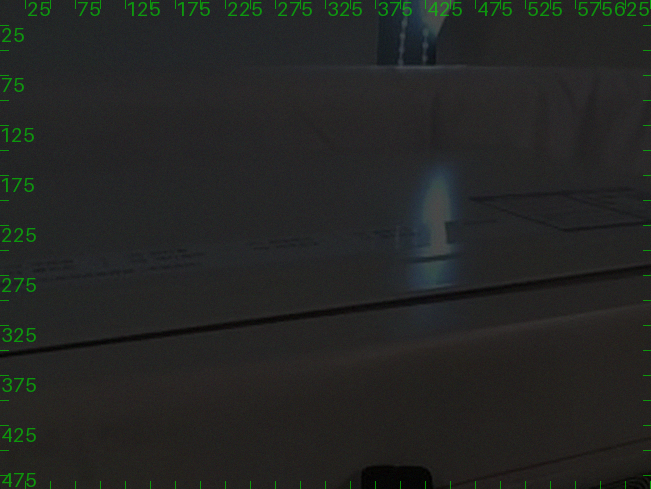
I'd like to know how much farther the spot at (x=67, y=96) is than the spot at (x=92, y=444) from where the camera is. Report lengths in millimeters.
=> 278
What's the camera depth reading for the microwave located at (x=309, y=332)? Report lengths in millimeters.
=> 183
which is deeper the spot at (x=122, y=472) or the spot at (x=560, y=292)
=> spot at (x=560, y=292)
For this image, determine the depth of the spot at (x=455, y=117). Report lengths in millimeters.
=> 540
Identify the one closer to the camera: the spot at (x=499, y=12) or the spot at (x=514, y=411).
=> spot at (x=514, y=411)
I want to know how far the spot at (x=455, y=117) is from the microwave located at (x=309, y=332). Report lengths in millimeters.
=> 388
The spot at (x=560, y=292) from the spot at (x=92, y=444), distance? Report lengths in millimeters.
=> 127
